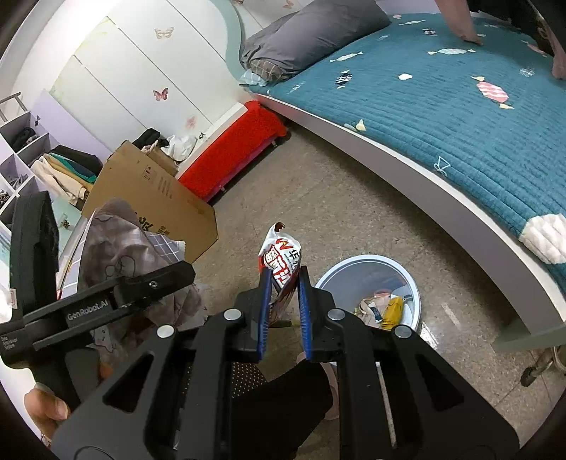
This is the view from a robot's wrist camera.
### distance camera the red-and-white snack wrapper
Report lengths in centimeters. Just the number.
12.4

